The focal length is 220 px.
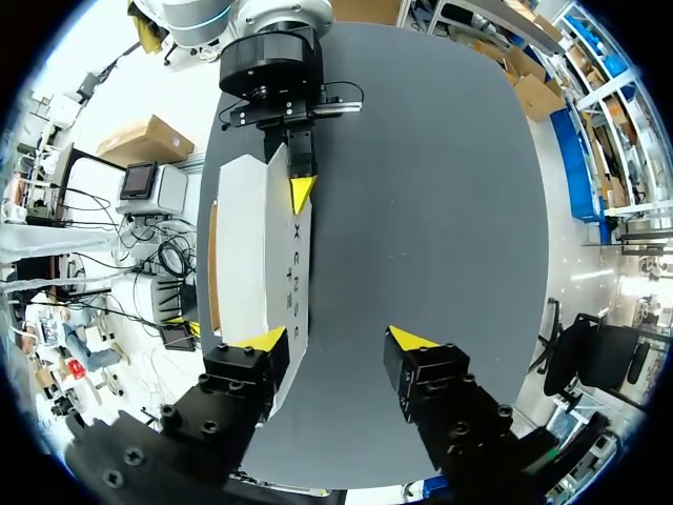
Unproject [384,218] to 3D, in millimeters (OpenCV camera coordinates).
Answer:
(66, -51, 319)

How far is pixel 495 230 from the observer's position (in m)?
0.322

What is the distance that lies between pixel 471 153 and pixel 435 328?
316mm

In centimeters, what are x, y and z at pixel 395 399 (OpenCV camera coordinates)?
(9.9, 25.6, 31.9)

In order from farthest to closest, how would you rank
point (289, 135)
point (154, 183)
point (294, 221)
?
1. point (154, 183)
2. point (294, 221)
3. point (289, 135)

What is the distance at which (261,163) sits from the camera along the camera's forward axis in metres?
0.132

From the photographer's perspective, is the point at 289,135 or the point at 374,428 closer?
the point at 289,135

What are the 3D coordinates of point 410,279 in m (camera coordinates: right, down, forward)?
(0.107, 0.039, 0.319)

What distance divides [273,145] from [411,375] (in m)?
0.208

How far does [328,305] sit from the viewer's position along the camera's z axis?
0.318 m

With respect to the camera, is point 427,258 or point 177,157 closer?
point 427,258

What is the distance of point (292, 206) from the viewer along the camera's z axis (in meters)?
0.201

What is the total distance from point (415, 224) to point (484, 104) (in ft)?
1.130

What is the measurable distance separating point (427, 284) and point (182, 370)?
158.2 cm

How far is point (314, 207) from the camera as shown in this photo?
31.8 centimetres

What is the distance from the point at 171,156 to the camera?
0.925 metres

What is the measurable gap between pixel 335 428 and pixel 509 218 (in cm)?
50.9

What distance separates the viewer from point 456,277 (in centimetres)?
32.0

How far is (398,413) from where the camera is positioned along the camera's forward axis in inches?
12.55

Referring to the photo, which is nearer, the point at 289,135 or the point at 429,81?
the point at 289,135

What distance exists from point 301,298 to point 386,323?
0.148 metres

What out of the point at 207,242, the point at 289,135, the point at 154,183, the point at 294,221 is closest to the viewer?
the point at 289,135

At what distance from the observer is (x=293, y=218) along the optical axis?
204 millimetres
